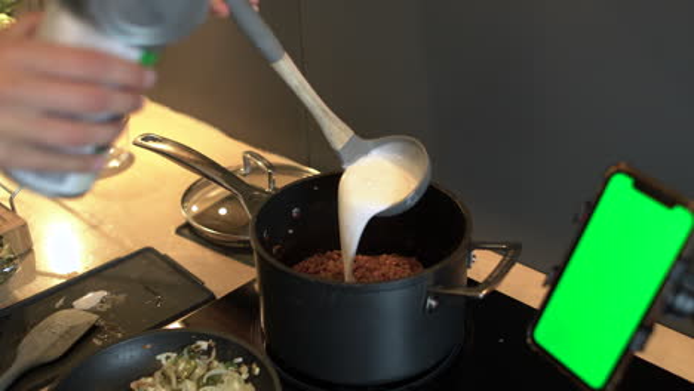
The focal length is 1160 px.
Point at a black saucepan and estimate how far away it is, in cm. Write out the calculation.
Position in the image: (356, 310)
Edge pixels: (140, 144), (463, 325)
Span in pixels = √((463 − 140)² + (325 − 144)²) = 370 px
Physical span ≈ 32.0 cm
Depth = focal length × physical span / span in pixels = 1160 × 32.0 / 370 = 100.3 cm
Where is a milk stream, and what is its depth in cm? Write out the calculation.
Position in the image: (368, 199)
Edge pixels: (344, 279), (390, 153)
Span in pixels = √((390 − 344)² + (279 − 153)²) = 134 px
Physical span ≈ 12.3 cm
Depth = focal length × physical span / span in pixels = 1160 × 12.3 / 134 = 106.5 cm
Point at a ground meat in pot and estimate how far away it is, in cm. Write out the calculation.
Position in the image: (361, 267)
Edge pixels: (294, 265), (423, 268)
Span in pixels = √((423 − 294)² + (268 − 265)²) = 129 px
Physical span ≈ 12.5 cm
Depth = focal length × physical span / span in pixels = 1160 × 12.5 / 129 = 112.4 cm
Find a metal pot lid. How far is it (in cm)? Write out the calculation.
Position in the image: (226, 203)
Edge pixels: (193, 225), (307, 168)
Span in pixels = √((307 − 193)² + (225 − 168)²) = 127 px
Physical span ≈ 14.6 cm
Depth = focal length × physical span / span in pixels = 1160 × 14.6 / 127 = 133.4 cm
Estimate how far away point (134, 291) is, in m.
1.20
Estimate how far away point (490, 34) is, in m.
1.18
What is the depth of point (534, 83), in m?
1.17
